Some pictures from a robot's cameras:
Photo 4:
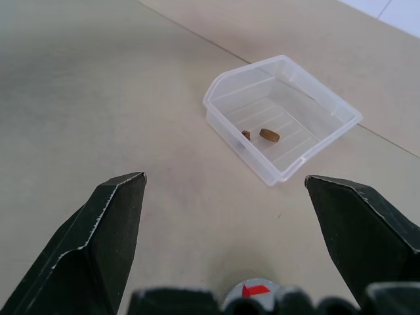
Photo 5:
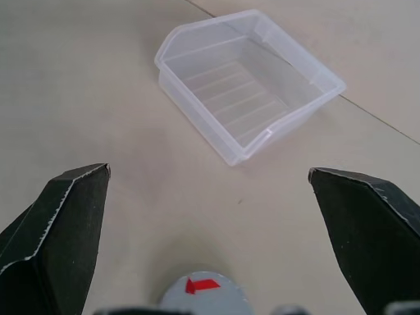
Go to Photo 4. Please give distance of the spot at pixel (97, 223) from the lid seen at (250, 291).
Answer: 0.123 m
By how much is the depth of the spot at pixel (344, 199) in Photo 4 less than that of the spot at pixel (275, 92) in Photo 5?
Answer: 0.230 m
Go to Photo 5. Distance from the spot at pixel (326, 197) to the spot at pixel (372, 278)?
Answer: 0.026 m
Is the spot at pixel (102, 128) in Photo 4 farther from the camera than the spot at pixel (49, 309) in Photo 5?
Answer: Yep
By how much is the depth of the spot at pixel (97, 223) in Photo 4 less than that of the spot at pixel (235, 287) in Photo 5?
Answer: 0.109 m
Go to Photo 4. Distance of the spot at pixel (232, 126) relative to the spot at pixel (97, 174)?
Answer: 0.121 m
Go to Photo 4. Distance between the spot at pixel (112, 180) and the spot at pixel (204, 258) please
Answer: 0.115 m
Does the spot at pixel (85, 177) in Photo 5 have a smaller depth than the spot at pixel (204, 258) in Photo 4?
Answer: Yep
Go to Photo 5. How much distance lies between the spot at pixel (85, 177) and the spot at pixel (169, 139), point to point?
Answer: 0.156 m
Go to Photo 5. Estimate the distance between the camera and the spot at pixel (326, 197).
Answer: 0.096 m
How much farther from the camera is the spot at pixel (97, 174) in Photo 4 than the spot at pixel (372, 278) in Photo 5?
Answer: 0.124 m
